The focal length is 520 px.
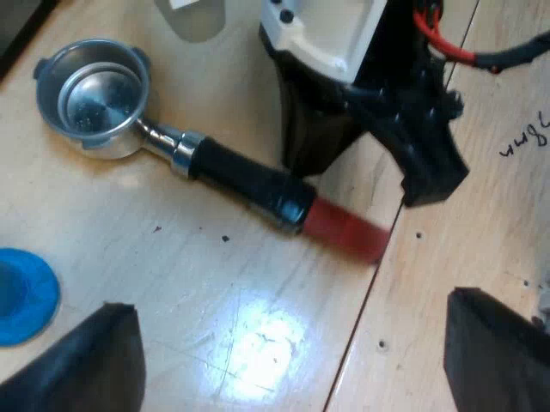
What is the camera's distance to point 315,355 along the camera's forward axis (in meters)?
0.285

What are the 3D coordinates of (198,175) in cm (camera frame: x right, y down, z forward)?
(-4.8, -2.5, 30.1)

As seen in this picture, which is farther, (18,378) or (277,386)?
(277,386)

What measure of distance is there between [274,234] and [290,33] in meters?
0.136

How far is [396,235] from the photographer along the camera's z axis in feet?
1.028

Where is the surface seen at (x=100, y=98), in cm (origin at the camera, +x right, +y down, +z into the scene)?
(-10.3, -6.9, 29.8)

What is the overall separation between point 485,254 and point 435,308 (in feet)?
0.159

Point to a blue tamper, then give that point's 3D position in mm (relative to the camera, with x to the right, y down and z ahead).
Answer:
(21, 296), at (-126, 38, 256)

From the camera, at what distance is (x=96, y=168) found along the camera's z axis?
11.96 inches

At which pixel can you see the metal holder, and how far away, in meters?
(93, 96), 0.298 meters

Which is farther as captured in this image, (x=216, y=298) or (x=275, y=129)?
(x=275, y=129)

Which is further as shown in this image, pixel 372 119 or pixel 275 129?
pixel 275 129

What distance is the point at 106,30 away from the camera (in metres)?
0.335

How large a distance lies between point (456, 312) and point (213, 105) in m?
0.248

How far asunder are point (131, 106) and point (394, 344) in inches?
7.84

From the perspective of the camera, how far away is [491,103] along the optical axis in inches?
13.95

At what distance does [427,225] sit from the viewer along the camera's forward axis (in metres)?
0.318

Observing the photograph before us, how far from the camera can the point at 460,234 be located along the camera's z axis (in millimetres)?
319

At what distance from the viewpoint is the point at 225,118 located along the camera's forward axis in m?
0.326
